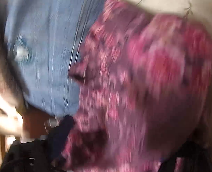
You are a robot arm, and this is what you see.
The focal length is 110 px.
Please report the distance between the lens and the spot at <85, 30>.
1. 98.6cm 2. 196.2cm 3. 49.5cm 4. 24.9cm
4.
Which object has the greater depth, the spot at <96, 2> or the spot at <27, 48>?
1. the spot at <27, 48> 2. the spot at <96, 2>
1.
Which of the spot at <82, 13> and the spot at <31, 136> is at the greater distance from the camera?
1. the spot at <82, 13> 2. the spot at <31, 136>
2.
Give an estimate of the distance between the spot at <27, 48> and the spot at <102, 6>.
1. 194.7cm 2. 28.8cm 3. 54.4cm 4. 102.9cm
2.
